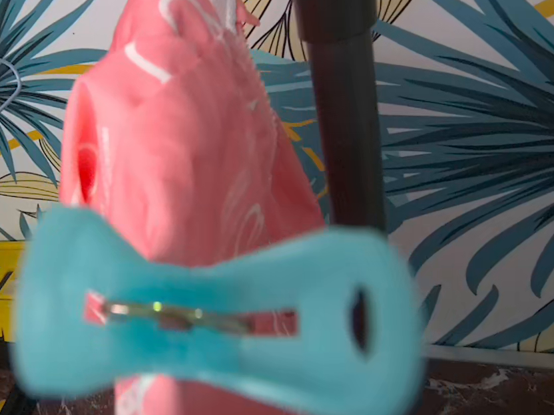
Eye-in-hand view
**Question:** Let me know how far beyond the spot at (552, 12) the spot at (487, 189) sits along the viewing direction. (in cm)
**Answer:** 11.5

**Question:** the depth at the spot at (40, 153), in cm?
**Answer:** 65.5

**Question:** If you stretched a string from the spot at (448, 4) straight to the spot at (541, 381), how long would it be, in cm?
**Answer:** 44.4

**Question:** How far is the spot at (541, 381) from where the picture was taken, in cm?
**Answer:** 67.7

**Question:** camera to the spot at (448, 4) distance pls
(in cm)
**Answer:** 48.9

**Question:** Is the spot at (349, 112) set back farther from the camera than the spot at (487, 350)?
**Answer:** no

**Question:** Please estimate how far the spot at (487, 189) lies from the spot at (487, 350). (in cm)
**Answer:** 23.5

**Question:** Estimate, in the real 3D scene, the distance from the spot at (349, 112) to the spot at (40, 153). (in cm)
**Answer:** 62.5

